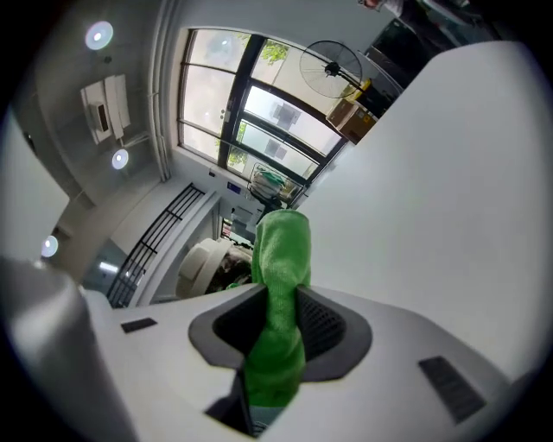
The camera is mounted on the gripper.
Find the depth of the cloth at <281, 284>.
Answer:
About 0.094 m.
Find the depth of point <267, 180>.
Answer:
About 3.248 m.
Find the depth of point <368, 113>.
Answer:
About 1.311 m.
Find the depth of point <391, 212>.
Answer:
About 0.162 m.
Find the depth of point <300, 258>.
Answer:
About 0.106 m.
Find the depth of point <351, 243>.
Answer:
About 0.215 m.
